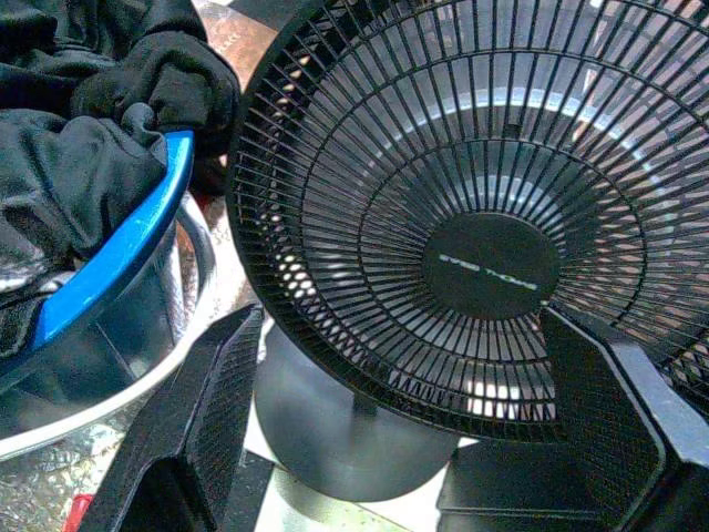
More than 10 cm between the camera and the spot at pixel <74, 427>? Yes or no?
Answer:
Yes.
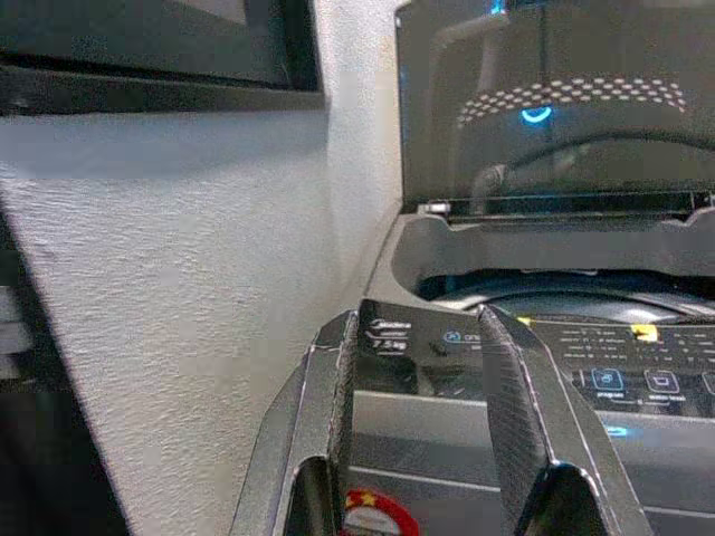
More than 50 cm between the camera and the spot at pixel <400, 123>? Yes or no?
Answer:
Yes.
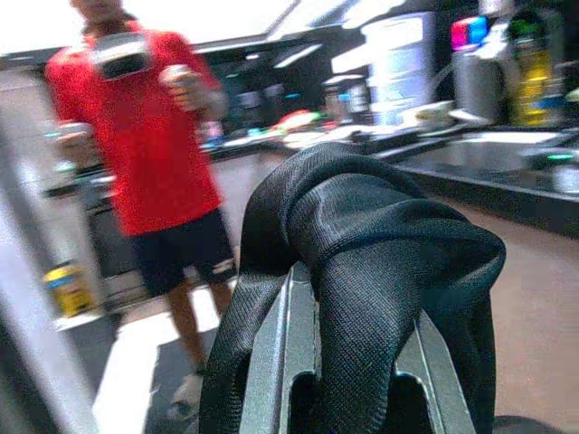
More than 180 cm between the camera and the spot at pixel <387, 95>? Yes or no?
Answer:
No.
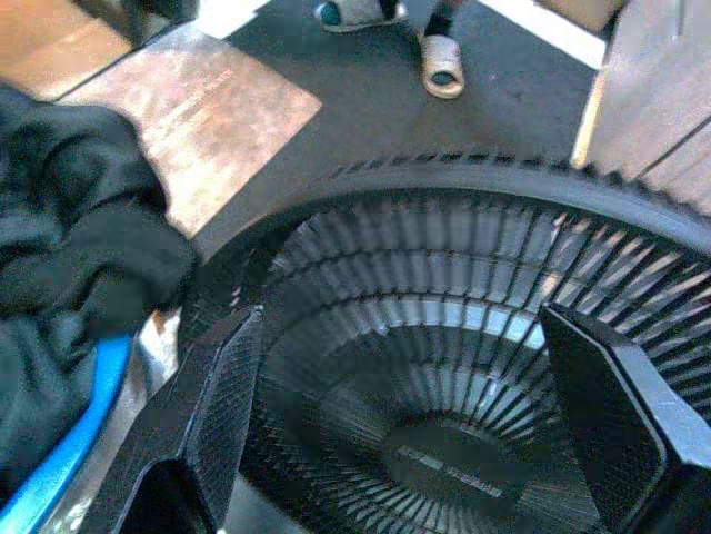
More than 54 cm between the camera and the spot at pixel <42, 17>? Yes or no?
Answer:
Yes.
